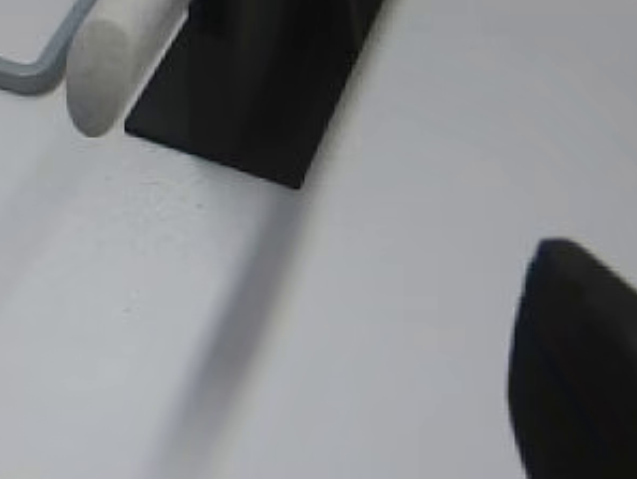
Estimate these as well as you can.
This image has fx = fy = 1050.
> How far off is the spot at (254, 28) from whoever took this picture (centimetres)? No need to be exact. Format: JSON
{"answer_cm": 38}
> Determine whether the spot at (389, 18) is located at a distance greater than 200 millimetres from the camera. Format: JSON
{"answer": true}
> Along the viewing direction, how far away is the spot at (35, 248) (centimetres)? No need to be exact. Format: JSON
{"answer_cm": 39}
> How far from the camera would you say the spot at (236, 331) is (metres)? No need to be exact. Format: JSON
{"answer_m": 0.38}
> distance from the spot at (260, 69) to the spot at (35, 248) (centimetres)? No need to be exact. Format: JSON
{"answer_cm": 11}
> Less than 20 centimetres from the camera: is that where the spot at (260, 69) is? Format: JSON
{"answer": false}
